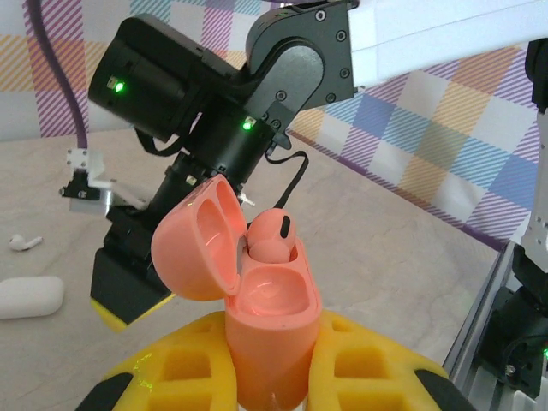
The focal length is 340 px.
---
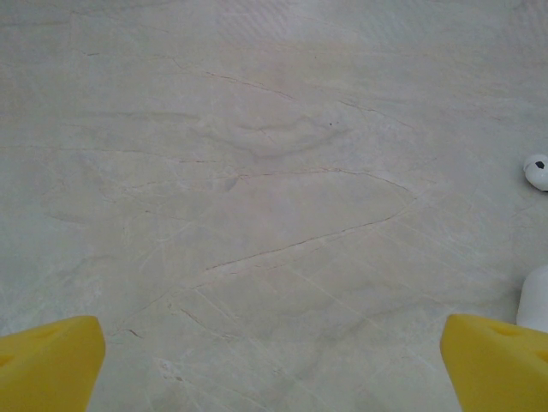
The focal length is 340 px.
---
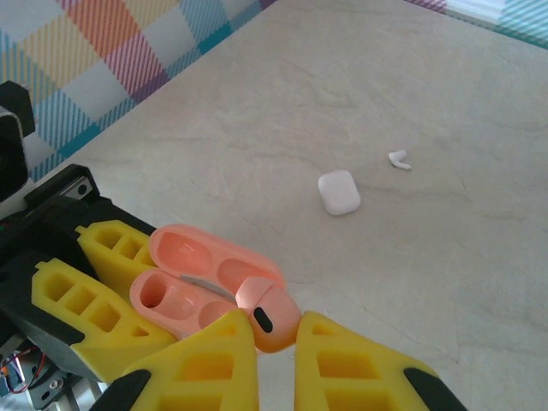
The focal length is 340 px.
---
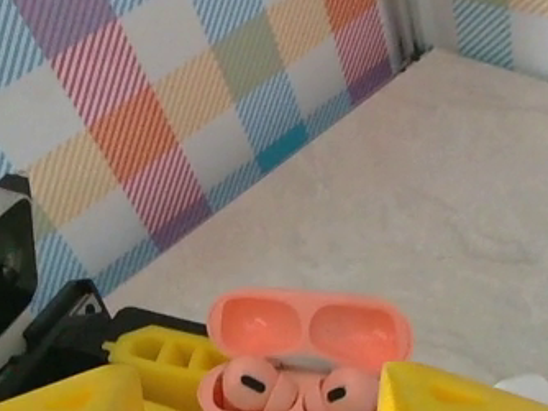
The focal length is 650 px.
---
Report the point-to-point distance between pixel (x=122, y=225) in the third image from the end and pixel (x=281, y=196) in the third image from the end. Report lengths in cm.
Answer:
Best guess: 8.4 cm.
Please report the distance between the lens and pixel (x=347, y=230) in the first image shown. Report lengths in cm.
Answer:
Roughly 59.4 cm from the viewpoint.
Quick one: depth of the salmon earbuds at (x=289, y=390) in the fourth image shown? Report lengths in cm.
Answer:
The camera is 18.4 cm from the salmon earbuds at (x=289, y=390) in the fourth image shown.
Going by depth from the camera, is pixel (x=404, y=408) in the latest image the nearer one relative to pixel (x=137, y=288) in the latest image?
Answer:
yep
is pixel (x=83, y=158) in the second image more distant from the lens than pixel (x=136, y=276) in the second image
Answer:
yep
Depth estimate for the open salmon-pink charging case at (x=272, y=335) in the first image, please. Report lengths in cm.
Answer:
About 6.4 cm.
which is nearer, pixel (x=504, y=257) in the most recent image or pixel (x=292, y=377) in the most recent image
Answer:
That's pixel (x=292, y=377) in the most recent image.
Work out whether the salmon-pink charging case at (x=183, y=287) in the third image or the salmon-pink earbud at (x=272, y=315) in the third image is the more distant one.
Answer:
The salmon-pink charging case, by depth.
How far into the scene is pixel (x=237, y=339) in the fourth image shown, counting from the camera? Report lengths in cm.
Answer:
It's 19.5 cm away.
